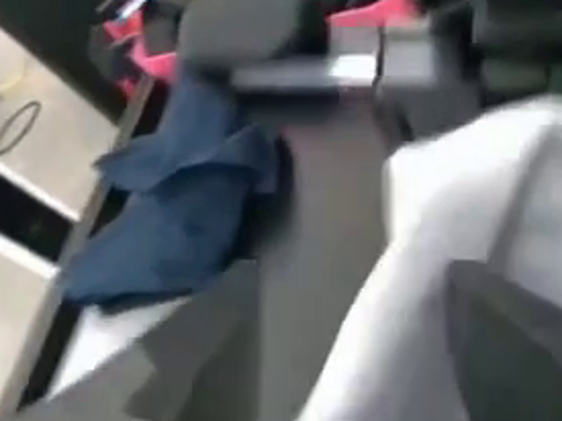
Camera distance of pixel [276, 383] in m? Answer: roughly 0.45 m
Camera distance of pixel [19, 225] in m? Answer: roughly 1.58 m
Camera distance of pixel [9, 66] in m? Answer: roughly 2.78 m
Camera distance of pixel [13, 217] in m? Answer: roughly 1.56 m
